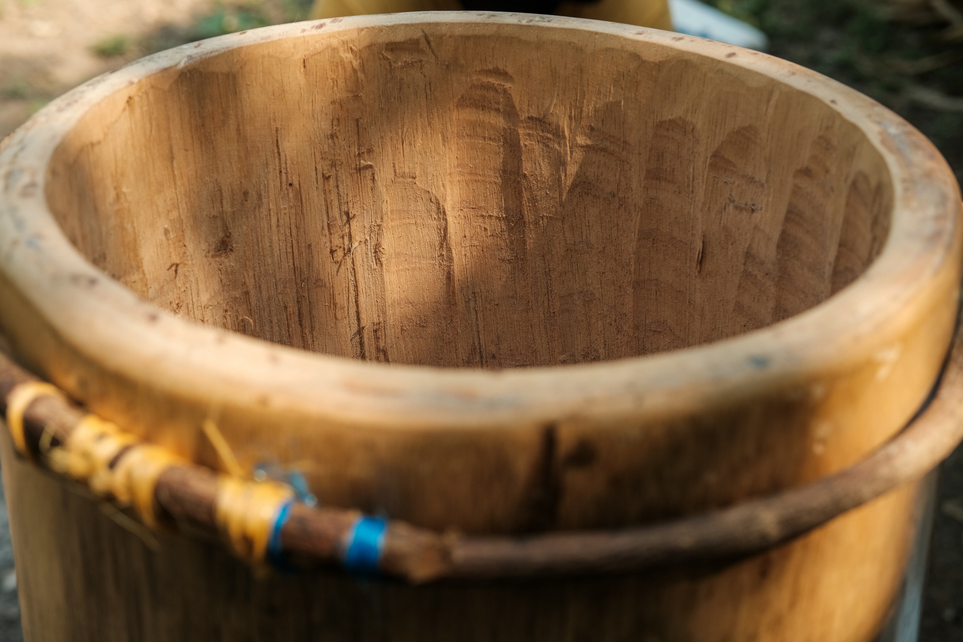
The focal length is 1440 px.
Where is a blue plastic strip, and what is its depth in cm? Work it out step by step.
Position in the image: (277, 532)
Opposite edges: (272, 561), (287, 501)
Apparent size = √((287 - 272)² + (561 - 501)²) = 62 px
Actual size ≈ 1.9 cm
Depth = focal length × actual size / apparent size = 1440 × 1.9 / 62 = 44.1 cm
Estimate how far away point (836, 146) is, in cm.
65.3
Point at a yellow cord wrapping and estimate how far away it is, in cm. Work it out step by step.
Position in the image: (124, 471)
Opposite edges: (66, 440), (156, 485)
Apparent size = √((156 - 66)² + (485 - 440)²) = 101 px
Actual size ≈ 3.3 cm
Depth = focal length × actual size / apparent size = 1440 × 3.3 / 101 = 47.0 cm
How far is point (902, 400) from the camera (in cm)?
50.3
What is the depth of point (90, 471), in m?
0.468
